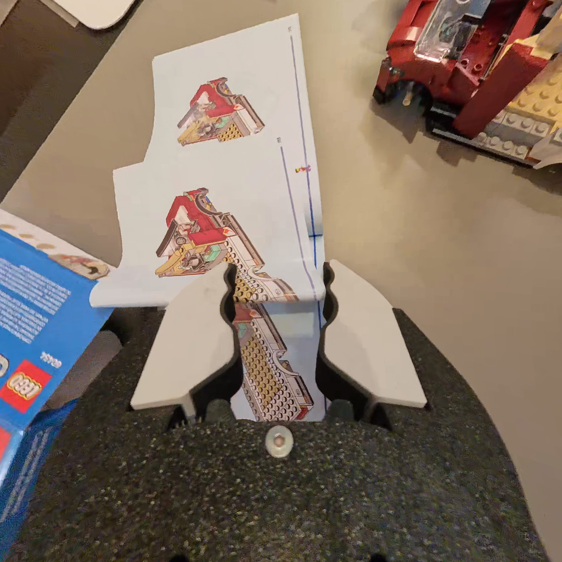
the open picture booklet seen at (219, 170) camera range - 0.160 m.
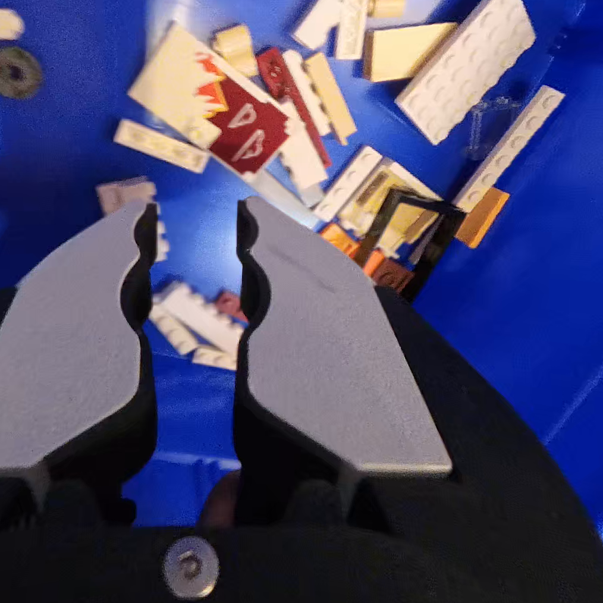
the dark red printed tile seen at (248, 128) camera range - 0.155 m.
